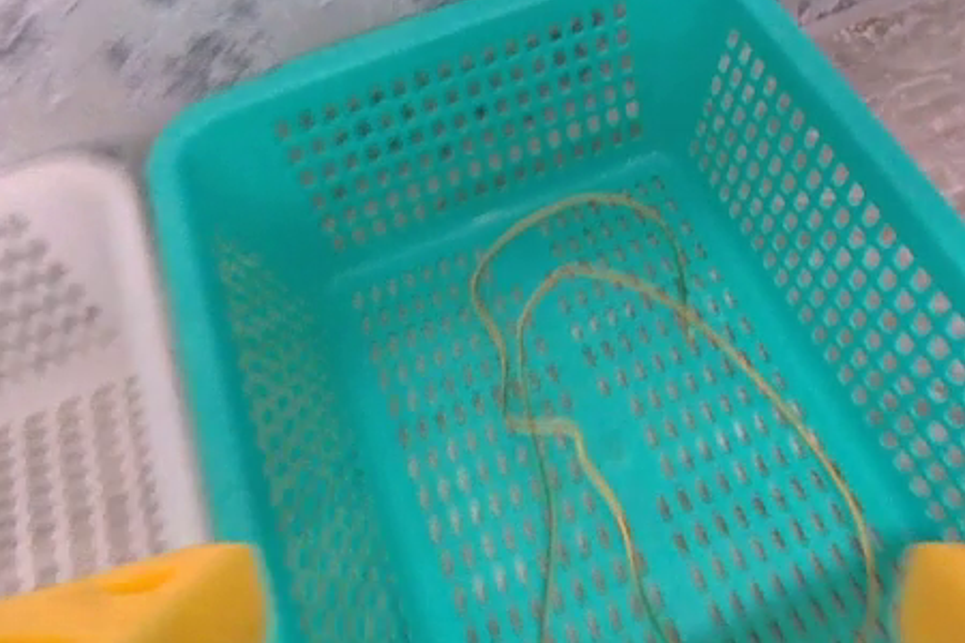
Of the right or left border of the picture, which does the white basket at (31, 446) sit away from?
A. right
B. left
A
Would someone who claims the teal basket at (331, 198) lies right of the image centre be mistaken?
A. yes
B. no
A
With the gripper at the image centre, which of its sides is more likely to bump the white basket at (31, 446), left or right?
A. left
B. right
A
